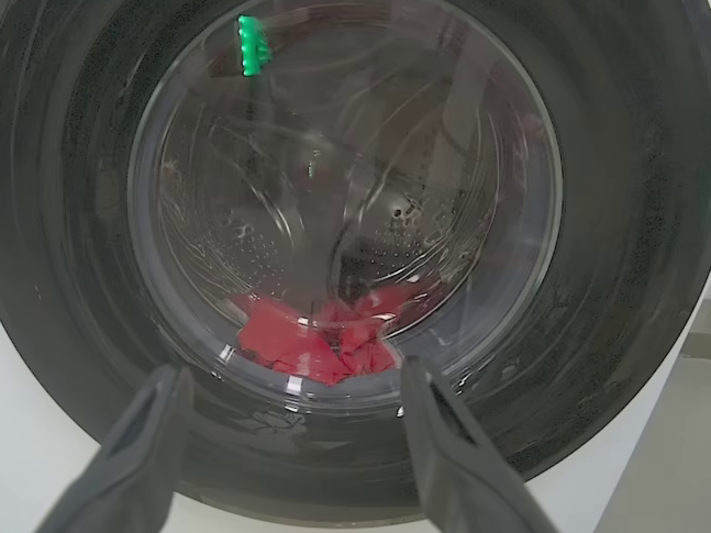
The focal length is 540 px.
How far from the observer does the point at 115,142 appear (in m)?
0.314

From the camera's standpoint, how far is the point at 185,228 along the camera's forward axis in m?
0.377

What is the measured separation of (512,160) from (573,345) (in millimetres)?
134

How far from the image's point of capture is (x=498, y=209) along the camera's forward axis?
39.0cm

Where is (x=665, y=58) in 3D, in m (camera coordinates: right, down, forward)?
(0.170, -0.114, 0.312)

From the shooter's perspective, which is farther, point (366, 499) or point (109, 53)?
point (366, 499)

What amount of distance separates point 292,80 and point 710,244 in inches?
10.99

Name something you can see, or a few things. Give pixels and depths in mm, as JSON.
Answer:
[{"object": "door", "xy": [48, 174], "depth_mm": 297}]

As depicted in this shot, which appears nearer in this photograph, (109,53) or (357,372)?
(109,53)

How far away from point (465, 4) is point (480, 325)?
0.700 ft

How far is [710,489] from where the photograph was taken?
2.734ft

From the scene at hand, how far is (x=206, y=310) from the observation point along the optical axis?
400 millimetres

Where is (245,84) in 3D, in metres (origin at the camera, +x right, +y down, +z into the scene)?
(-0.071, -0.117, 0.346)

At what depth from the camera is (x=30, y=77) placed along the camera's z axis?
268mm

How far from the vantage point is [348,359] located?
42.2 cm

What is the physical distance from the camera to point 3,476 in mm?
406

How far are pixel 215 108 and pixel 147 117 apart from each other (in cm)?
4.6

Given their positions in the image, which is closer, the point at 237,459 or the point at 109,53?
the point at 109,53
